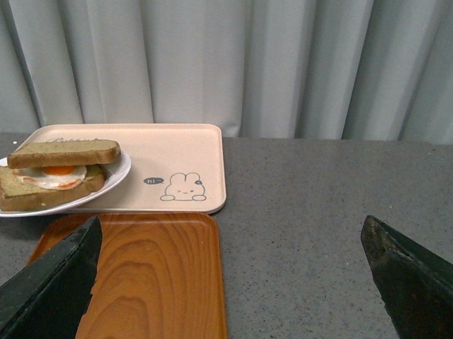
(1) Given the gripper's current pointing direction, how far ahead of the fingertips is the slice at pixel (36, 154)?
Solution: 11.3 in
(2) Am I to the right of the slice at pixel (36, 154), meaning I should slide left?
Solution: yes
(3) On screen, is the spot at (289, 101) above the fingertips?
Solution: yes
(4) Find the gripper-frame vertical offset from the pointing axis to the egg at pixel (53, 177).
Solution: down by 6.8 in
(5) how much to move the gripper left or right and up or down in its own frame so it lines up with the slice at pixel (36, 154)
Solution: left by 9.0 in, down by 5.7 in
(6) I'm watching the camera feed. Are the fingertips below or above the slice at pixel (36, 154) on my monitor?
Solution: below
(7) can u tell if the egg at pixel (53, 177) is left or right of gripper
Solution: left
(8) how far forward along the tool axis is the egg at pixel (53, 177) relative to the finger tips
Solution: 10.9 in
